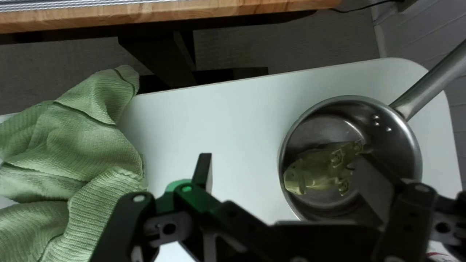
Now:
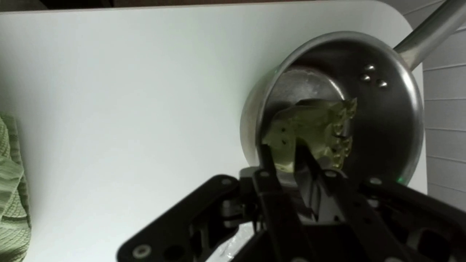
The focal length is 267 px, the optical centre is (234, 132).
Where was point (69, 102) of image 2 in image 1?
[172, 144]
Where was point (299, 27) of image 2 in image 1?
[325, 86]
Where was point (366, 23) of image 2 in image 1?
[383, 79]
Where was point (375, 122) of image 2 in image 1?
[389, 157]
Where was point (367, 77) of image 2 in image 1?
[376, 123]
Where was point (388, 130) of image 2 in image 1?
[398, 163]
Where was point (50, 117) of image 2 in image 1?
[161, 153]
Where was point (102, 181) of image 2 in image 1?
hidden
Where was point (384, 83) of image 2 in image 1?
[389, 129]
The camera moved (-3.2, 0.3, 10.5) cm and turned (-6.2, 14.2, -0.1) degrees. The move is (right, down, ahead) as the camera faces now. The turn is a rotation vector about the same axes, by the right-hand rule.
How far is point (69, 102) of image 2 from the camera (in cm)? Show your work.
In image 1: (172, 144)
Lens distortion: small
Without the rotation = (172, 144) rotated by (6.2, -14.2, 0.1) degrees = (96, 115)
Shift in x = 96 − 69 = 27 px
Pixels from centre = 96 − 234 = -138 px
Depth = (focal length × move right − pixels from centre × move ahead) ÷ shift = (267 × (-3.2) − (-138) × 10.5) ÷ 27 = (-854.4 − (-1449)) ÷ 27 = 594.6 ÷ 27 = 22.0 cm
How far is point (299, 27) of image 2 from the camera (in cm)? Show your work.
In image 1: (325, 86)
Lens distortion: small
Without the rotation = (325, 86) rotated by (6.2, -14.2, 0.1) degrees = (257, 59)
Shift in x = 257 − 299 = -42 px
Pixels from centre = 257 − 234 = 23 px
Depth = (focal length × move right − pixels from centre × move ahead) ÷ shift = (267 × (-3.2) − 23 × 10.5) ÷ (-42) = (-854.4 − 241.5) ÷ (-42) = -1095.9 ÷ (-42) = 26.1 cm
